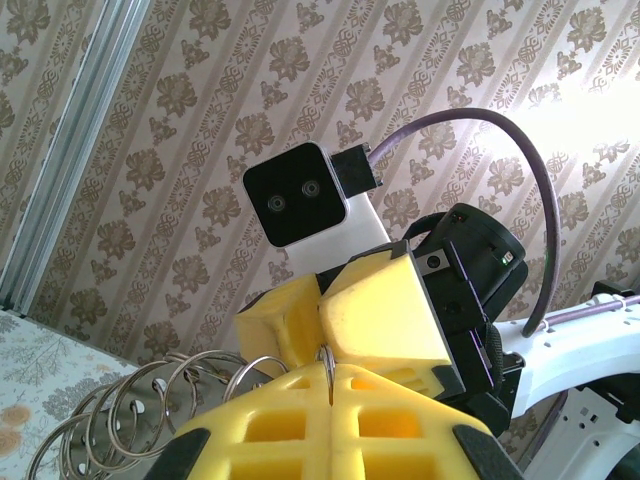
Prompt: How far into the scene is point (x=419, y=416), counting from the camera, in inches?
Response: roughly 2.7in

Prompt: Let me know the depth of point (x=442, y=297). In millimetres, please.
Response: roughly 167mm

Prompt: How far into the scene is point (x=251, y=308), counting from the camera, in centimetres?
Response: roughly 13.1cm

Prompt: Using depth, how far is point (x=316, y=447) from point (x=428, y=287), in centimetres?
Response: roughly 12.6cm

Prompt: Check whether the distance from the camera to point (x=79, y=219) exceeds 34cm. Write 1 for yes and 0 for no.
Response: 1

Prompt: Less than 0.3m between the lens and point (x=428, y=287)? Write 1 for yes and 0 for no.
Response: 1

